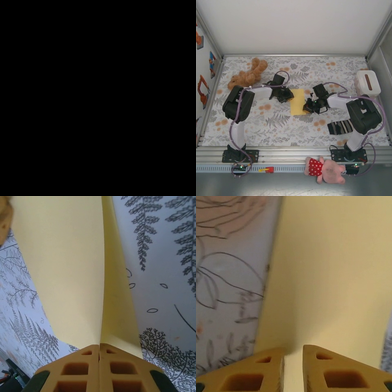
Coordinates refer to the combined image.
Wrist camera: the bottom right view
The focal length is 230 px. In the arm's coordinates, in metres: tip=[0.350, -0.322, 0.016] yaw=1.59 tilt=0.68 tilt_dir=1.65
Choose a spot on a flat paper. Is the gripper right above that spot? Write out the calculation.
Flat paper: pixel (338, 253)
Where the gripper would land: (289, 353)
Offset right in the picture ≈ 0.026 m
Offset up in the picture ≈ 0.038 m
Picture right, in the arm's axes = (cos(yaw), sin(yaw)) = (cos(1.59), sin(1.59)) = (-0.019, 1.000)
Picture up, in the arm's axes = (-sin(yaw), cos(yaw)) = (-1.000, -0.019)
Move = offset right × picture right + offset up × picture up = 0.026 × (-0.019, 1.000) + 0.038 × (-1.000, -0.019) = (-0.038, 0.025) m
Target = tip + move = (0.350, -0.322) + (-0.038, 0.025) = (0.312, -0.297) m
Length of the move = √((-0.038)² + 0.025²) = 0.045 m
Lined up (within 0.02 m)? 0.045 ≥ 0.02, so no
